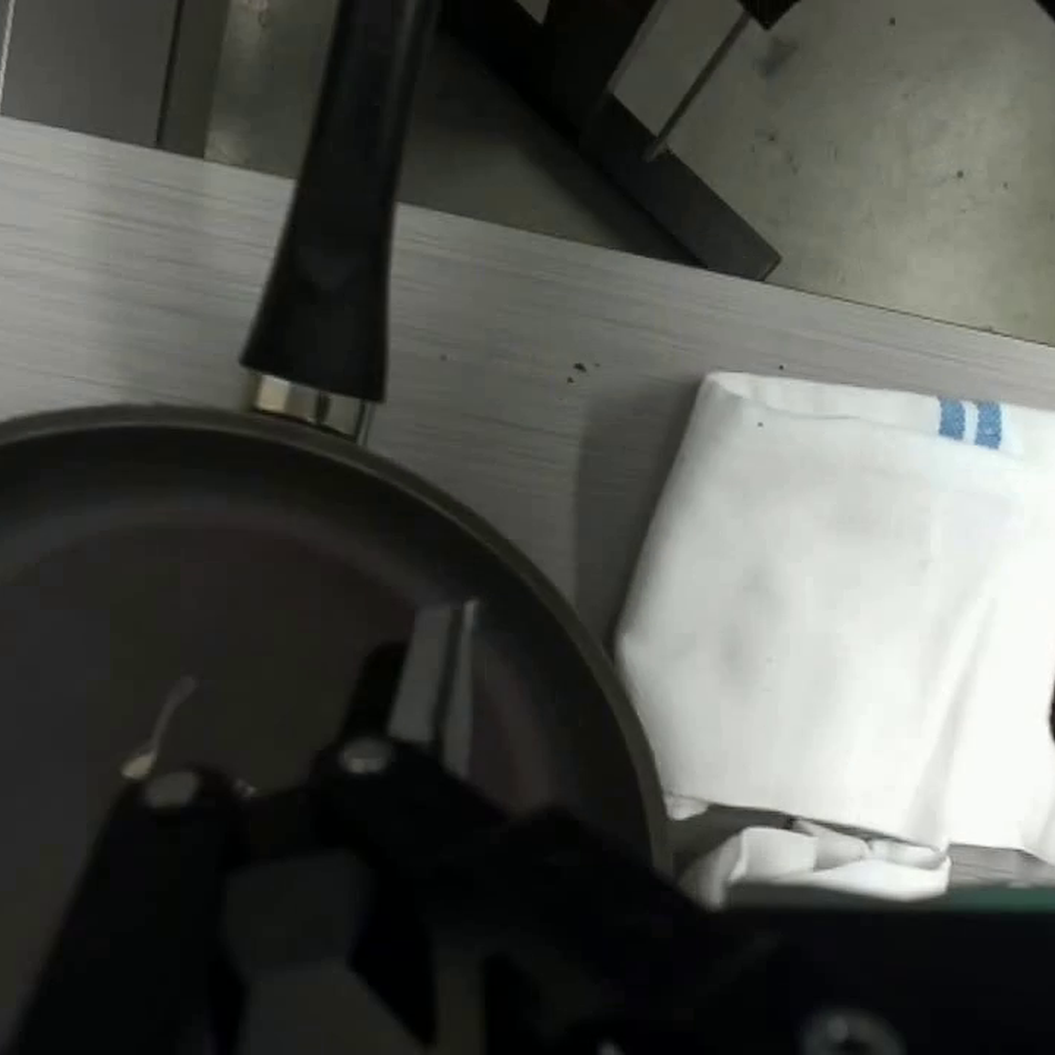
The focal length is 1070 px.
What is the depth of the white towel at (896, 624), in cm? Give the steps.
True size ≈ 15.8 cm
Endpoints: (863, 828), (934, 398)
Size in the image = √((934 - 863)² + (828 - 398)²) = 436 px
Depth = focal length · true size / size in the image = 1070 · 15.8 / 436 = 38.8 cm
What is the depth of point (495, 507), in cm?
39.1
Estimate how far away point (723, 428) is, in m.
0.373
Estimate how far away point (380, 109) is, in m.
0.287
